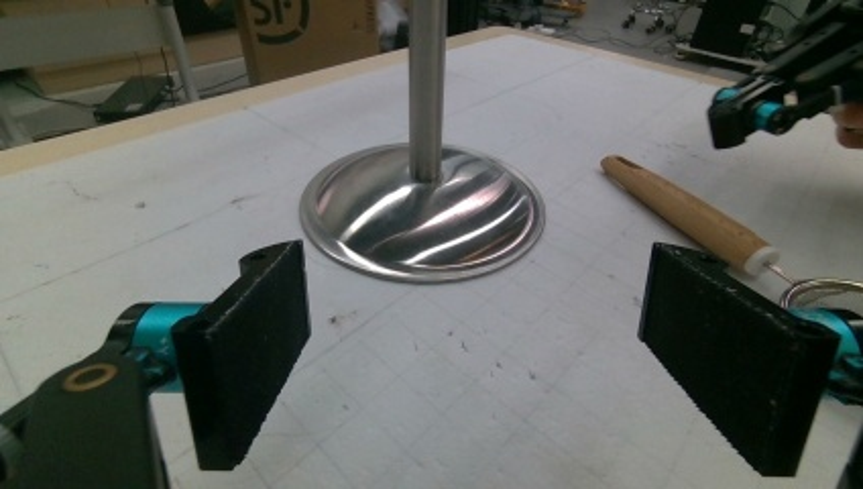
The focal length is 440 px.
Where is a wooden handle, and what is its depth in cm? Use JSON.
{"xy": [727, 239], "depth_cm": 23.3}
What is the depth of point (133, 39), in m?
1.559
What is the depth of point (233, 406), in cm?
7.0
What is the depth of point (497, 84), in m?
0.448
